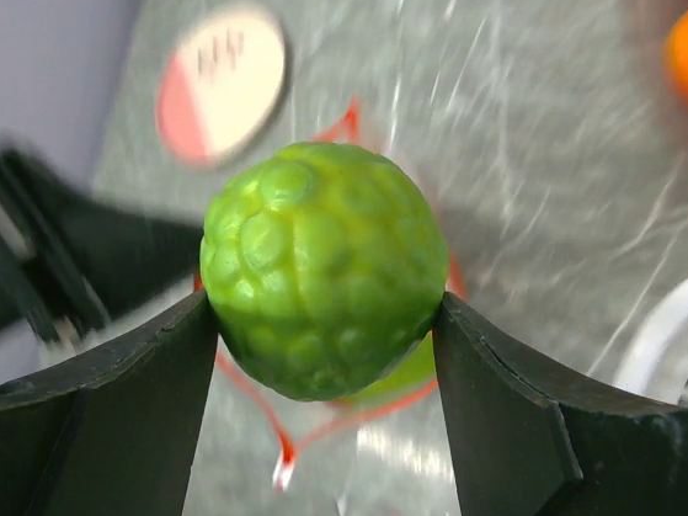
Not the pixel distance, the real one: how far is pixel <428, 8> from pixel <417, 403>? Answer: about 39.4 centimetres
Q: distance between pixel <325, 331> and the bumpy green fruit at <323, 269>? Answer: about 1.5 centimetres
